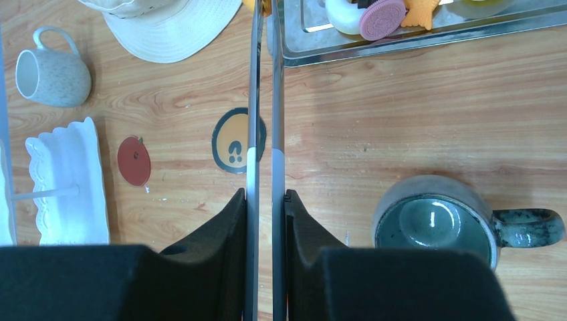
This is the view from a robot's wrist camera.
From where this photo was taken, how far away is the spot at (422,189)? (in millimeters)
About 218 mm

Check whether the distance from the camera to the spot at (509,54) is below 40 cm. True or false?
True

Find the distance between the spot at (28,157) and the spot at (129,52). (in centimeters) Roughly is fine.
About 41 cm

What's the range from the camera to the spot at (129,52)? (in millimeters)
About 471 mm

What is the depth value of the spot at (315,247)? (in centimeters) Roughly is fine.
About 8 cm

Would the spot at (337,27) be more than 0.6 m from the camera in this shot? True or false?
False

